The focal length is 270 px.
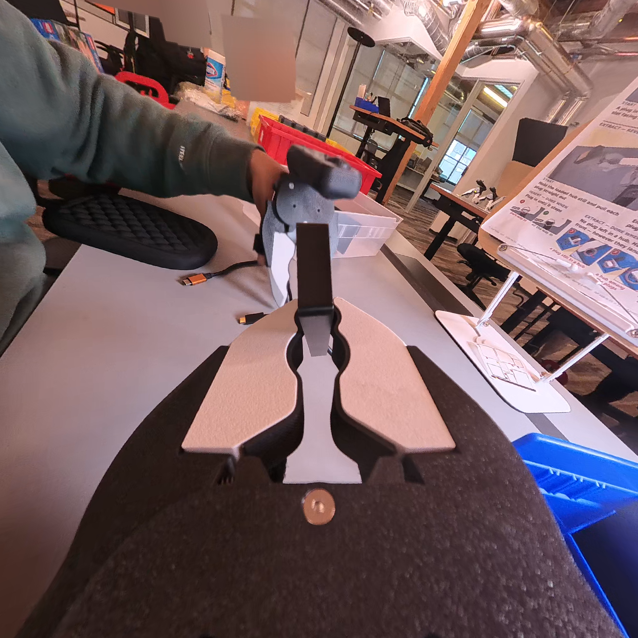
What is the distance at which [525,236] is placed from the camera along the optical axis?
41.4cm

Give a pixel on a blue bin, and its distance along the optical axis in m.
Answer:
[586, 483], 0.208 m

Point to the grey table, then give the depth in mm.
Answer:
(103,345), 226 mm

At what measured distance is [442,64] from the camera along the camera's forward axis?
366.1cm

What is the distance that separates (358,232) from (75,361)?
1.529 feet

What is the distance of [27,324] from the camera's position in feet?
0.704

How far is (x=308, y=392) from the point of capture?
268 mm

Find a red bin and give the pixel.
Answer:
(310, 145)

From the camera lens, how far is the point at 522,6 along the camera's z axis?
10.021 feet

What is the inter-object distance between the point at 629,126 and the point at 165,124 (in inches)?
24.09

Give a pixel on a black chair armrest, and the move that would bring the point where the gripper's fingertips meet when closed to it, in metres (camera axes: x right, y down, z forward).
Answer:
[131, 231], offset (-0.229, -0.099, 0.183)

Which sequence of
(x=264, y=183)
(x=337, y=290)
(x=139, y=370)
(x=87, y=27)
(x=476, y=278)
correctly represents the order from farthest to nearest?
(x=87, y=27), (x=476, y=278), (x=337, y=290), (x=264, y=183), (x=139, y=370)

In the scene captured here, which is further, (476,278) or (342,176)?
(476,278)

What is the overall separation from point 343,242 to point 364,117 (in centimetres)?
372.7

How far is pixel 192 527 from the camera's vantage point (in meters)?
0.047

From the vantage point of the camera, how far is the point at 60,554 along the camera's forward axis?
0.441ft

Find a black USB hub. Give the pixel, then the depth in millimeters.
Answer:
[312,265], 92 millimeters

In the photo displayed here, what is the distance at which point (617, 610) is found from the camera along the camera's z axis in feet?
0.700

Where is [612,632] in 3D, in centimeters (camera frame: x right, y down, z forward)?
(4.3, 4.6, 4.0)

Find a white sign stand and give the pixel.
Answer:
[500, 372]

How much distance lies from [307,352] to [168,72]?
3316 mm

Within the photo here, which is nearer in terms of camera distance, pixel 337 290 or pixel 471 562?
pixel 471 562

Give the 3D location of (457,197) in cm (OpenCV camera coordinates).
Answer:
(103.0, -90.4, 199.3)
